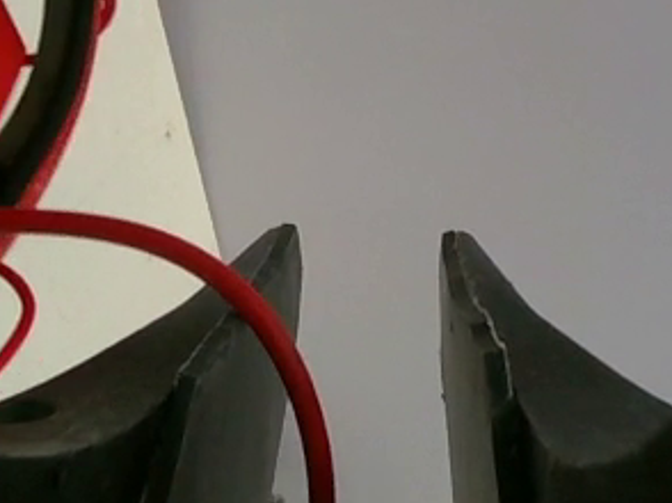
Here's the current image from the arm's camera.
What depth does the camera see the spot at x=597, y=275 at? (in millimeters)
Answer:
Seen from the camera, the spot at x=597, y=275 lies at a depth of 542 mm.
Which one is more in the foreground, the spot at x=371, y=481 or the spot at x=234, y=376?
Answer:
From the camera's viewpoint, the closer of the spot at x=371, y=481 and the spot at x=234, y=376 is the spot at x=234, y=376.
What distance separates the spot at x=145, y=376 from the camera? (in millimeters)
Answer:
From where the picture was taken, the spot at x=145, y=376 is about 87 mm away.
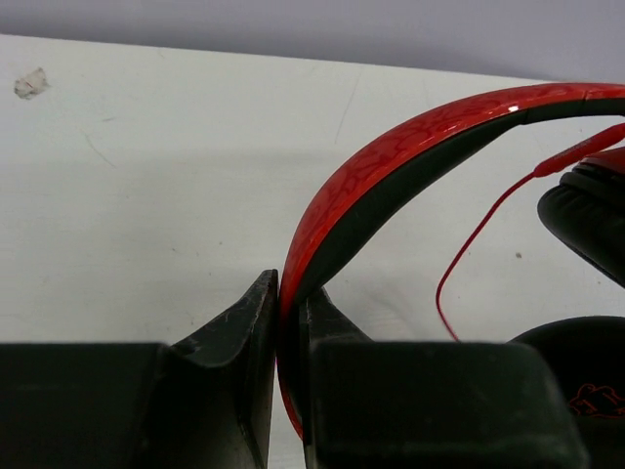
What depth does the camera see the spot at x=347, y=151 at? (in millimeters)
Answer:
Seen from the camera, the spot at x=347, y=151 lies at a depth of 370 mm.
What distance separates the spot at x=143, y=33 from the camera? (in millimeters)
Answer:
From where the picture was taken, the spot at x=143, y=33 is about 359 mm away.
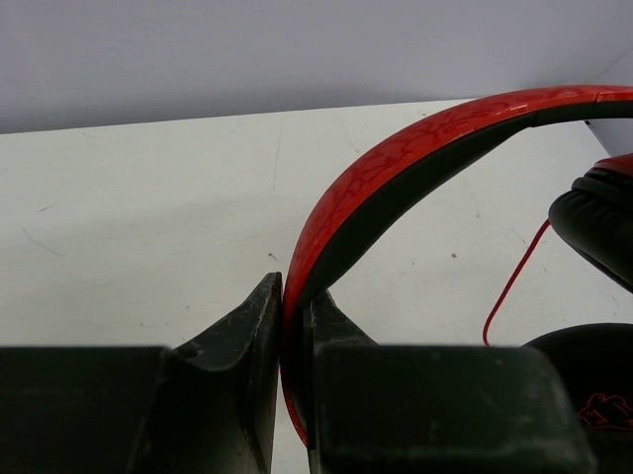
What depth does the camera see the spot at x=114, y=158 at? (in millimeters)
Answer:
Seen from the camera, the spot at x=114, y=158 lies at a depth of 360 mm.
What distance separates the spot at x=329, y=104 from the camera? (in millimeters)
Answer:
From where the picture was taken, the spot at x=329, y=104 is about 481 mm away.
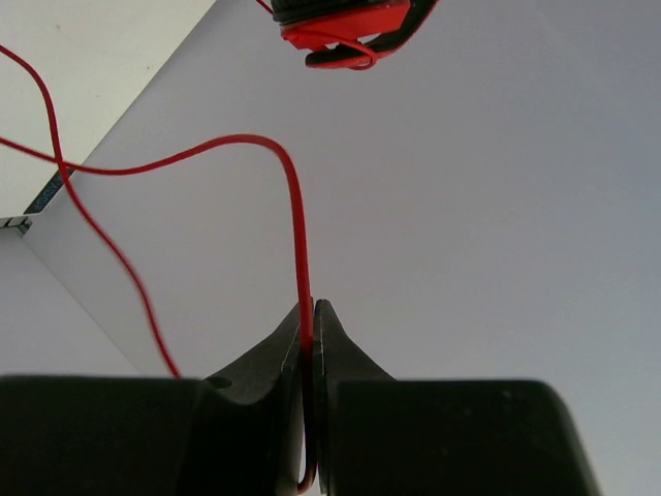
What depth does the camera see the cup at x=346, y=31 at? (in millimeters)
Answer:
Seen from the camera, the cup at x=346, y=31 lies at a depth of 242 mm.
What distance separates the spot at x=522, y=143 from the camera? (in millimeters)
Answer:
From where the picture was taken, the spot at x=522, y=143 is about 535 mm away.
